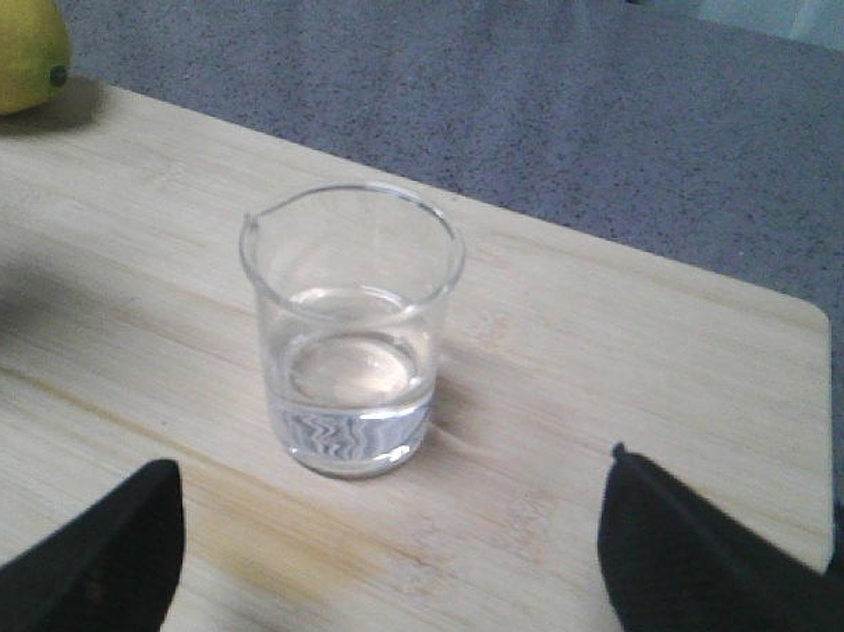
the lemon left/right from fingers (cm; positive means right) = -14.3
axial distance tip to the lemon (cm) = 17.7
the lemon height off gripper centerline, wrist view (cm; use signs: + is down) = -7.7
